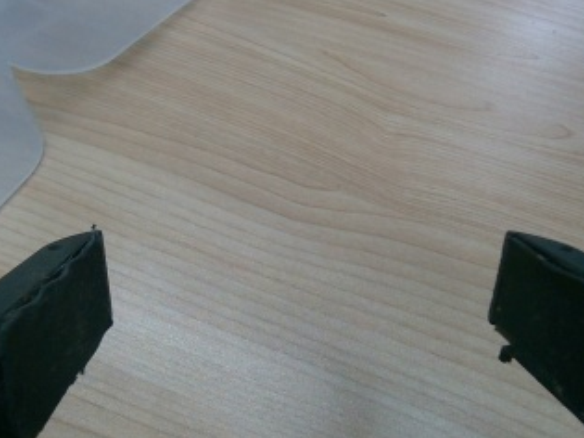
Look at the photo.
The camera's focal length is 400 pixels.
How far away from the viewer does the point at (210, 101) sit?
Answer:
20.5 cm
the depth at the point at (184, 266)?
Answer:
15.4 cm
I need to know if the point at (410, 166) is closer than 10 cm to the camera.
Answer:
no
Can you see whether the point at (39, 186) or the point at (560, 30) is farther from the camera?
Answer:
the point at (560, 30)
Camera-to-point at (204, 234) range?
Answer:
16.3 cm
What distance is the point at (210, 381) from the camera at?
Answer:
13.3 cm
